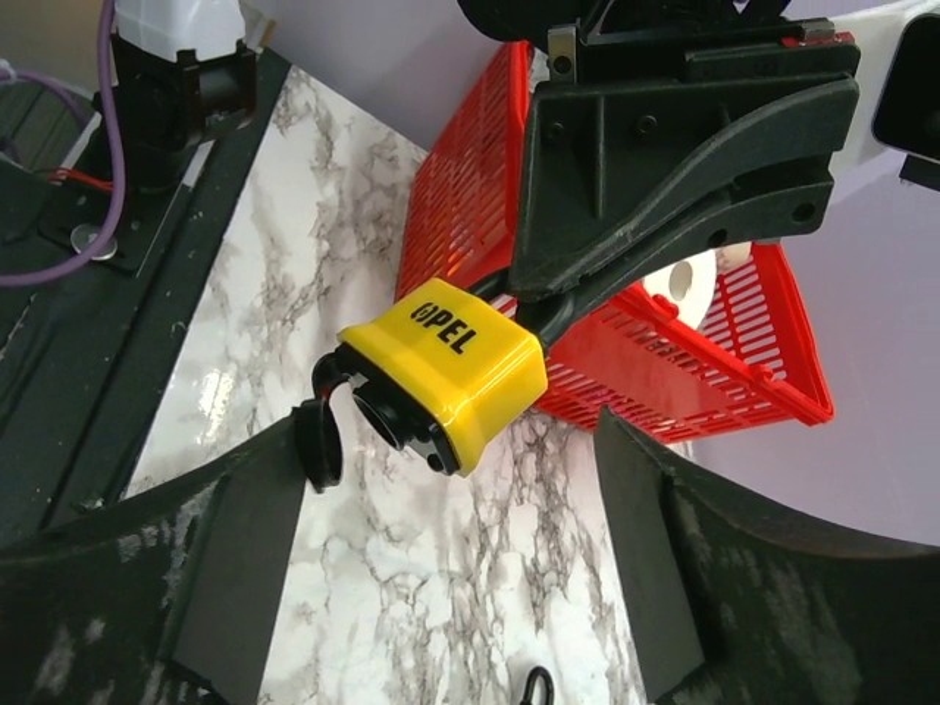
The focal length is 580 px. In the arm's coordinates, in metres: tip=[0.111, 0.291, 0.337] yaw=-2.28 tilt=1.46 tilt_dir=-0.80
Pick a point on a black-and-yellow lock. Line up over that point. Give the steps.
Black-and-yellow lock: pixel (442, 370)
Going straight down, the gripper lands at: (450, 431)
Offset right in the image ≈ -0.013 m
Offset up in the image ≈ 0.007 m
Image right, in the arm's axes = (cos(yaw), sin(yaw)) = (cos(-2.28), sin(-2.28)) = (-0.651, -0.759)
Image up, in the arm's axes = (-sin(yaw), cos(yaw)) = (0.759, -0.651)
Move = offset right × image right + offset up × image up = -0.013 × (-0.651, -0.759) + 0.007 × (0.759, -0.651) = (0.014, 0.005) m
Target = tip + move = (0.111, 0.291) + (0.014, 0.005) = (0.125, 0.296) m
Length of the move = √(0.014² + 0.005²) = 0.015 m
Lined up before the move (within 0.02 m)? 0.015 < 0.02, so yes
